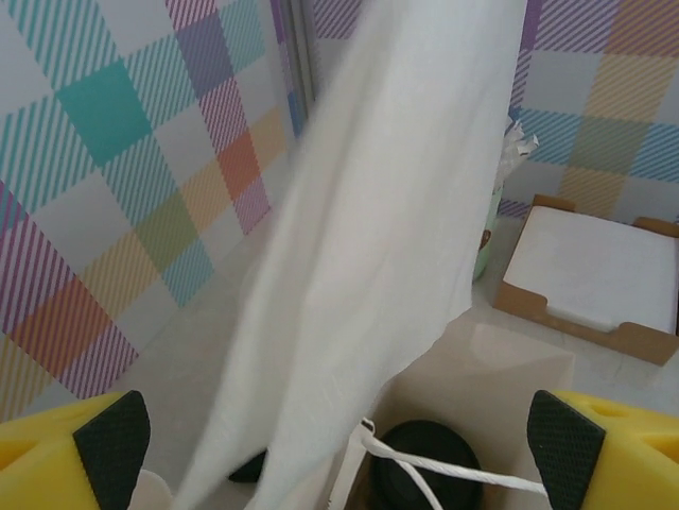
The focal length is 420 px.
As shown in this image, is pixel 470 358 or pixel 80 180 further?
pixel 80 180

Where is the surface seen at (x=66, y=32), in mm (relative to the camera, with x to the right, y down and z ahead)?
(-261, -218, 402)

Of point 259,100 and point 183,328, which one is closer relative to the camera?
point 183,328

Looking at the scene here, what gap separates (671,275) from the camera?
1.723ft

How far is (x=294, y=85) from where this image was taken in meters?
0.769

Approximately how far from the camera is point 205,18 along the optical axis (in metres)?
0.551

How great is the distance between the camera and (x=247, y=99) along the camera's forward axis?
666 mm

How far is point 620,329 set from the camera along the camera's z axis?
492 millimetres

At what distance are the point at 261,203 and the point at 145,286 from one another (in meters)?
0.275

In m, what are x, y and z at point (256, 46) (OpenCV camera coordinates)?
(-0.122, -0.332, 0.655)

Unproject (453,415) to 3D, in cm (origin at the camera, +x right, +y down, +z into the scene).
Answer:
(9.4, 12.4, 32.3)

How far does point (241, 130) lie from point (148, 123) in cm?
18.3

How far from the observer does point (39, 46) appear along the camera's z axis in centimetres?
38.4

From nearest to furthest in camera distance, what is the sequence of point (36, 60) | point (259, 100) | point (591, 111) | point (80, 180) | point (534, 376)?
point (534, 376)
point (36, 60)
point (80, 180)
point (591, 111)
point (259, 100)

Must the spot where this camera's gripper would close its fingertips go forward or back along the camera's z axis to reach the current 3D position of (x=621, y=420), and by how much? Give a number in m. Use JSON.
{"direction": "back", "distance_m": 0.018}

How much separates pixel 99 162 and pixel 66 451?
47.4cm

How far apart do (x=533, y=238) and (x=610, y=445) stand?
601 mm

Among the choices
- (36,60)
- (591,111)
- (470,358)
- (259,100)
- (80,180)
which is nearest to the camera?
(470,358)

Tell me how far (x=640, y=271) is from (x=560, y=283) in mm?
105

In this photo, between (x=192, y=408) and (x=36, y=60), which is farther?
(x=192, y=408)

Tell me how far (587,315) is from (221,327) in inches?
19.17

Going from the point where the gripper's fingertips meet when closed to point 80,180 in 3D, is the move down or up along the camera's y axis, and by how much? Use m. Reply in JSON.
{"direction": "up", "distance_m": 0.118}

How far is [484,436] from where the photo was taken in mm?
314

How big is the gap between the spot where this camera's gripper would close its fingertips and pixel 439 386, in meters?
0.239

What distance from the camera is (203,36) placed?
55.5 cm

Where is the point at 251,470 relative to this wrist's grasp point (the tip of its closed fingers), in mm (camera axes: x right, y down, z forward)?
(-84, 184, 332)

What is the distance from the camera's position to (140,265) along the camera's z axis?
552mm
